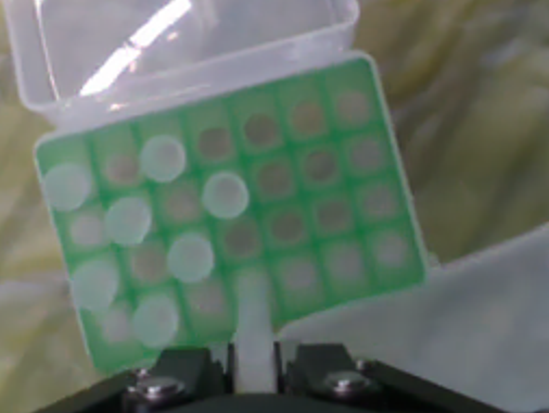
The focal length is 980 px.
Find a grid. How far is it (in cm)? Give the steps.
Pixel: (320, 242)
Opposite edges: (66, 258), (399, 167)
Apparent size = √((399 - 66)² + (258 - 167)²) = 345 px
Real size ≈ 11.8 cm
Depth = focal length × real size / apparent size = 980 × 11.8 / 345 = 33.5 cm
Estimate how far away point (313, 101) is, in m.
0.34
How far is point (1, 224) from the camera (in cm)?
47.0
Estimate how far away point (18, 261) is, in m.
0.47
